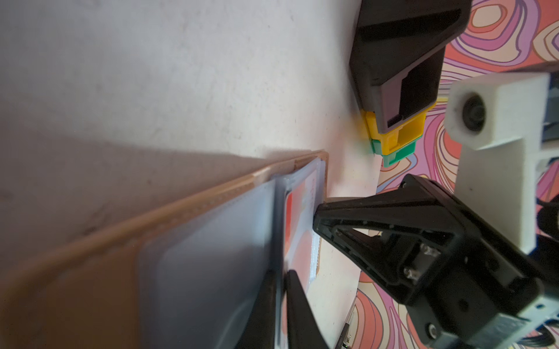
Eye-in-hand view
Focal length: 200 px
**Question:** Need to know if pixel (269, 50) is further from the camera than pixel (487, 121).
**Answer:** no

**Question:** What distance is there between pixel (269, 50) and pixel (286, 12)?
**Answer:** I get 19 millimetres.

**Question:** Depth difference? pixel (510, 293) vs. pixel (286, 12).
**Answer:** The gap is 25 millimetres.

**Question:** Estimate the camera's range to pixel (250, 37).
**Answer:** 65 millimetres.

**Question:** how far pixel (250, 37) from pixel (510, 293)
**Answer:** Best guess: 172 millimetres.

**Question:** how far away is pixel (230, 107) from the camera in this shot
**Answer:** Close to 63 millimetres.

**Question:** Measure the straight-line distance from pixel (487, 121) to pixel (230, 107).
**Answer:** They're about 130 millimetres apart.

